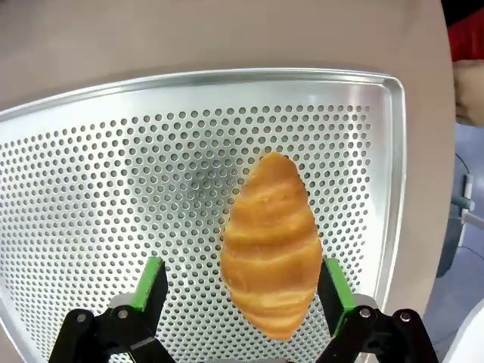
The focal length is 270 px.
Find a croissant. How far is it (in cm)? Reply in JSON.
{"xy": [271, 257], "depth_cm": 15.8}
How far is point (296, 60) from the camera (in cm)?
17.9
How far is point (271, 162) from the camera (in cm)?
16.9
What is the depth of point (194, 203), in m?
0.193
